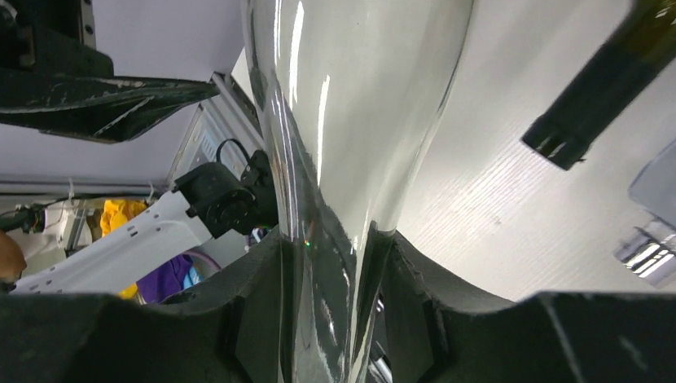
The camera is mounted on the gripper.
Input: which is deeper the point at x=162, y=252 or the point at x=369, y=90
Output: The point at x=162, y=252.
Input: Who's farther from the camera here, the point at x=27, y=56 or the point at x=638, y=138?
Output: The point at x=638, y=138.
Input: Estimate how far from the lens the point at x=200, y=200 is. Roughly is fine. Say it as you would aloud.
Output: Four hundred fourteen millimetres.
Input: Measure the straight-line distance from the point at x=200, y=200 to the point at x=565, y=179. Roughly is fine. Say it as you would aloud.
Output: Three hundred seventy-seven millimetres.
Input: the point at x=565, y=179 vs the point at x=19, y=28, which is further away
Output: The point at x=565, y=179.
